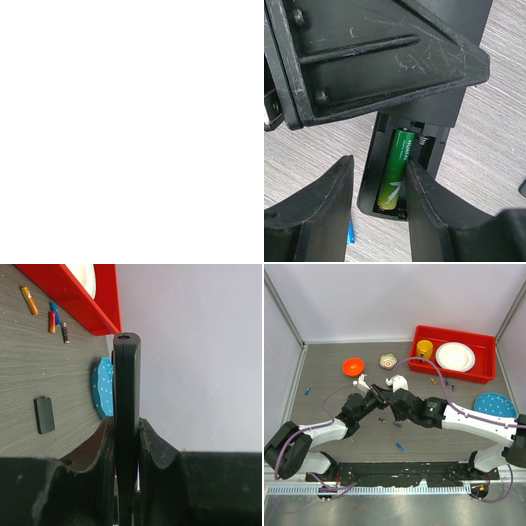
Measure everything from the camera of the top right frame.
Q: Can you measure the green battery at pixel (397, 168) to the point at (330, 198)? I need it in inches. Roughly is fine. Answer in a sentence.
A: distance from the green battery at pixel (397, 168) to the point at (330, 198) is roughly 2 inches
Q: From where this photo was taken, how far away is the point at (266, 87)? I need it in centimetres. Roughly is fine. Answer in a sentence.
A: In this image, the depth of the point at (266, 87) is roughly 10 centimetres.
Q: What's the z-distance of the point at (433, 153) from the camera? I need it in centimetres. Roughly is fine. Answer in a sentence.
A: The point at (433, 153) sits 14 centimetres from the camera.
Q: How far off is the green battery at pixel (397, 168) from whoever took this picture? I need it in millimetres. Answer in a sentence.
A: Seen from the camera, the green battery at pixel (397, 168) lies at a depth of 140 millimetres.
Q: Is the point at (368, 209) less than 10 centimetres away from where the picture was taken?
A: No
